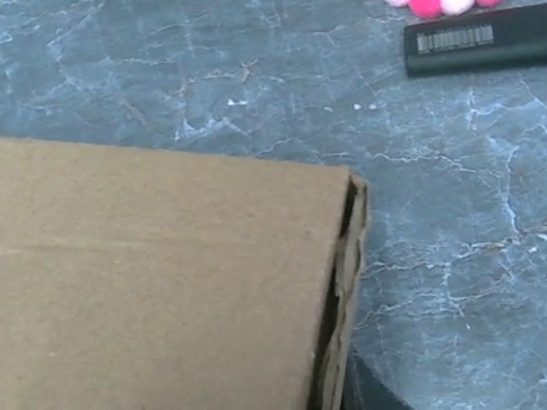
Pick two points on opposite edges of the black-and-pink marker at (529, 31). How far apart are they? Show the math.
True size ≈ 2.4 cm
Opposite edges: (527, 7), (534, 64)
Size in the image = sqrt((534 - 527)^2 + (64 - 7)^2) = 57 px
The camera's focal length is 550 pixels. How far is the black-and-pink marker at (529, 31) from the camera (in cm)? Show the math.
Depth = focal length * true size / size in the image = 550 * 2.4 / 57 = 23.2 cm
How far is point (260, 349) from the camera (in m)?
0.10
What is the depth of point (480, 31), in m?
0.24
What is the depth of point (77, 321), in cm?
10.3
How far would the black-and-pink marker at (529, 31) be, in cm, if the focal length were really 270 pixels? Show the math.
Depth = focal length * true size / size in the image = 270 * 2.4 / 57 = 11.4 cm
